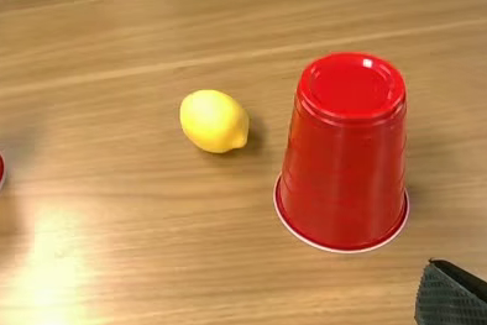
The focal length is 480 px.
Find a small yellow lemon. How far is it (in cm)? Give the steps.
Position in the image: (214, 122)
Opposite edges: (179, 121), (250, 121)
Span in pixels = 250 − 179 = 71 px
Real span ≈ 5.9 cm
Distance from the camera = focal length × real span / span in pixels = 480 × 5.9 / 71 = 39.9 cm
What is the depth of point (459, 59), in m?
0.45
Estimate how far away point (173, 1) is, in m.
0.61
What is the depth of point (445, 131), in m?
0.39
